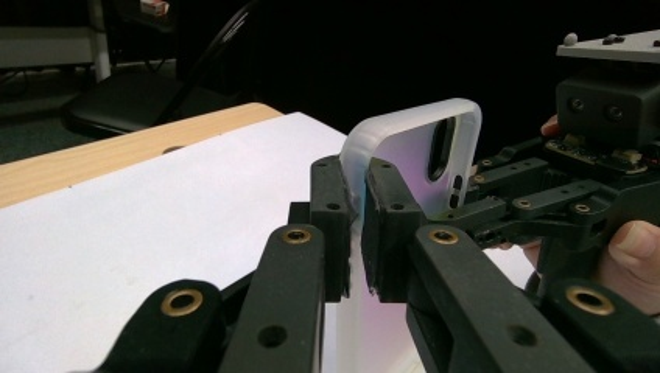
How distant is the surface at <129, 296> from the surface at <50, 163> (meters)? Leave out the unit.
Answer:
0.230
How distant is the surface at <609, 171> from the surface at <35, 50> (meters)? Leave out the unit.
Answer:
1.821
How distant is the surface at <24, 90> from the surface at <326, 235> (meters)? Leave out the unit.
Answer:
2.178
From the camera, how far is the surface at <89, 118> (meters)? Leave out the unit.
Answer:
0.834
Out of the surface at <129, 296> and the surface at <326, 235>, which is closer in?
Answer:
surface at <326, 235>
